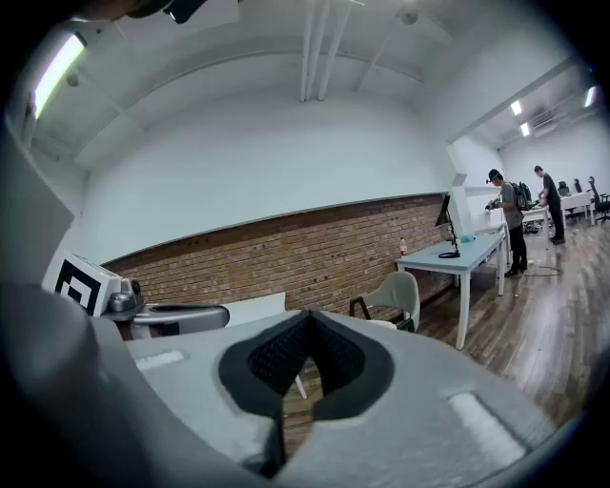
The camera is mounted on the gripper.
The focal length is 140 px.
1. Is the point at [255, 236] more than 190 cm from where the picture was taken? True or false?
False
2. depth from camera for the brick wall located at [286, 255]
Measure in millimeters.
1301 mm or so.
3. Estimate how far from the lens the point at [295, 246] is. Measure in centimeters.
The camera is 132 cm from the point at [295, 246].
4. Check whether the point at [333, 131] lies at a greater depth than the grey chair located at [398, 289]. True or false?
True
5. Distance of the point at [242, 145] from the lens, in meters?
1.18 m from the camera.
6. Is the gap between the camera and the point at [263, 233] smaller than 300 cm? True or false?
True
